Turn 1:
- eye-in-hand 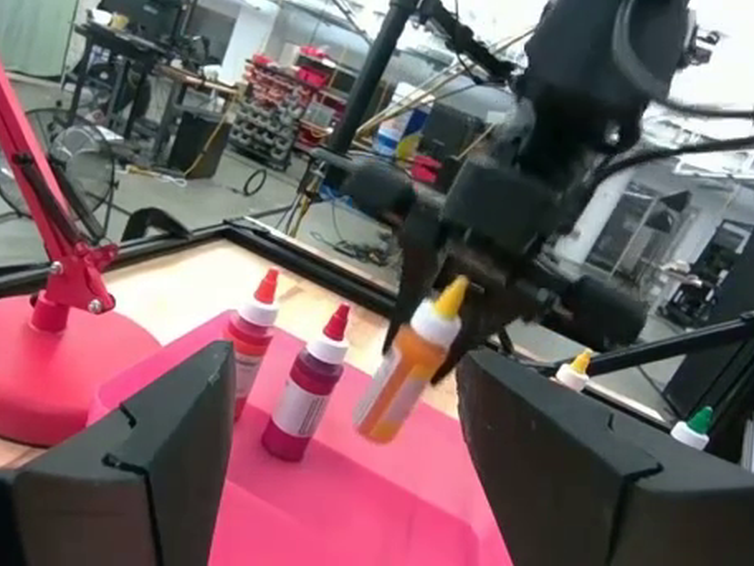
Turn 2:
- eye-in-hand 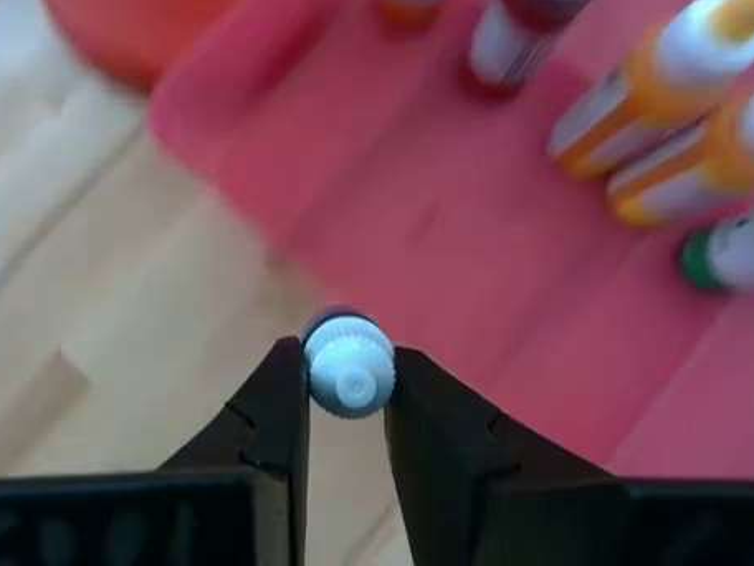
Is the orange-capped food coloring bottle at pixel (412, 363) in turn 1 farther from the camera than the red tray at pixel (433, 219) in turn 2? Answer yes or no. Yes
